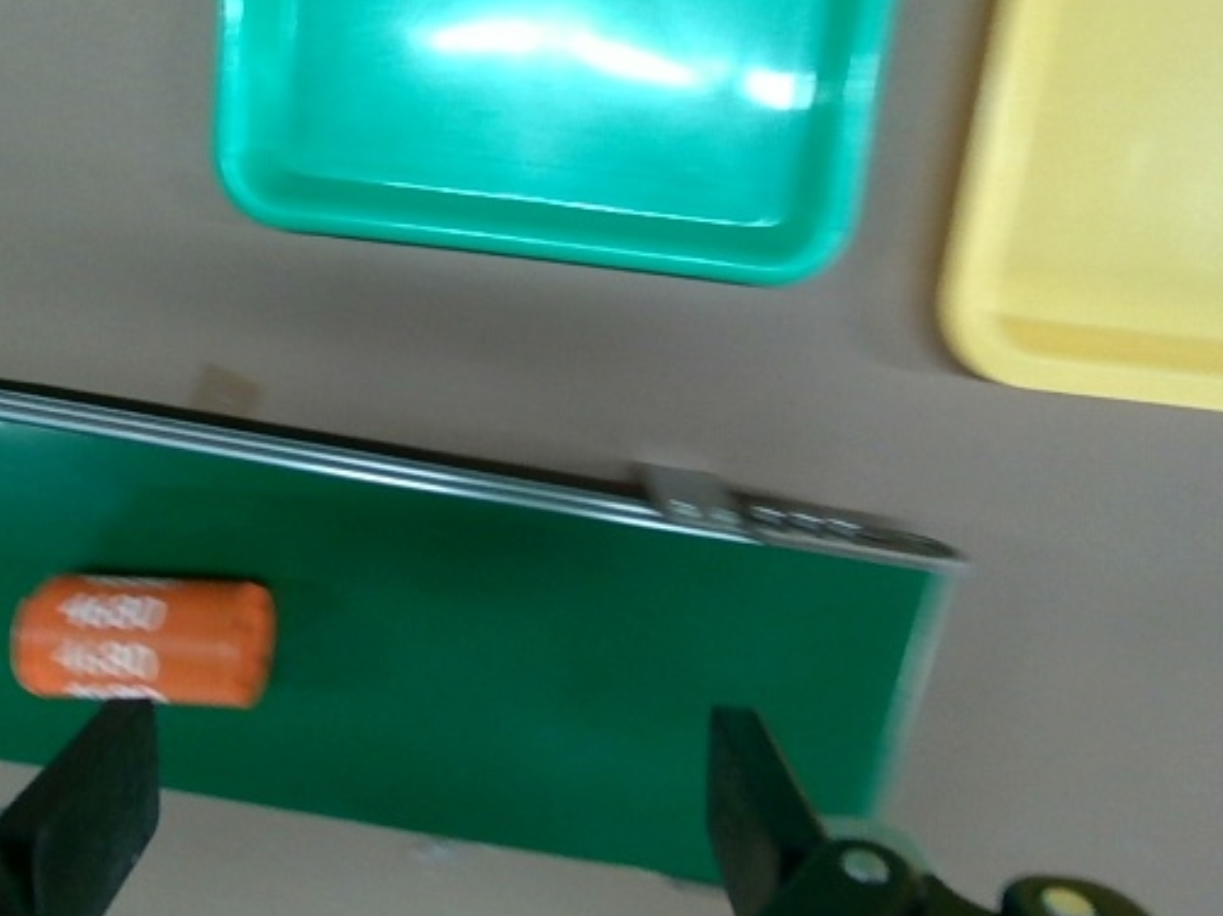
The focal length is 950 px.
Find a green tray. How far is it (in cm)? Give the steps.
Pixel: (568, 15)
Edges: (217, 23), (884, 42)
Apparent size = sqrt((884 - 217)^2 + (42 - 23)^2) = 667 px
Physical size ≈ 25.2 cm
Distance = focal length * physical size / apparent size = 950 * 25.2 / 667 = 35.9 cm
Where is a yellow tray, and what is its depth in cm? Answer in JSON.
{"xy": [1156, 115], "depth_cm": 37.1}
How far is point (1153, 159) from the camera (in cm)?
37.5
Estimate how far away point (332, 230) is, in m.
0.377
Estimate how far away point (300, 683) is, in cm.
37.2
